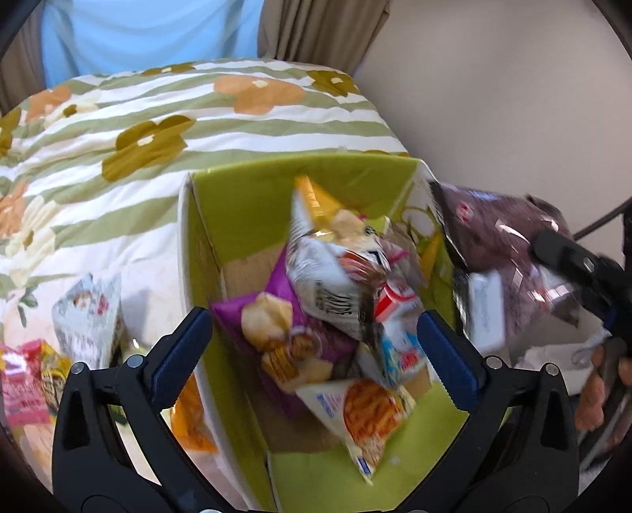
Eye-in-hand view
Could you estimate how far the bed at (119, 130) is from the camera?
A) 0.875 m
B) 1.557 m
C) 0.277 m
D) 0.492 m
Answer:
D
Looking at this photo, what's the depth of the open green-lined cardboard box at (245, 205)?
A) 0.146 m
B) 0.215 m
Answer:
B
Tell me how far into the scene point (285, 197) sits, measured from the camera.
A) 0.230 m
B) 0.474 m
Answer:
A
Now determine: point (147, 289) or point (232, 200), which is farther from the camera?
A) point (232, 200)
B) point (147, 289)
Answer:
B
